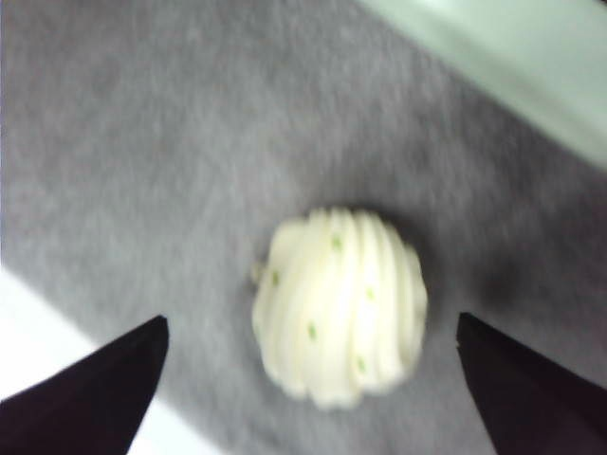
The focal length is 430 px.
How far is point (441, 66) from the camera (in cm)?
13.5
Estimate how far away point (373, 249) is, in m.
0.114
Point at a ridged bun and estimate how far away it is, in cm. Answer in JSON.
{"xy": [340, 305], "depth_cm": 11.2}
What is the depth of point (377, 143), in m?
0.139
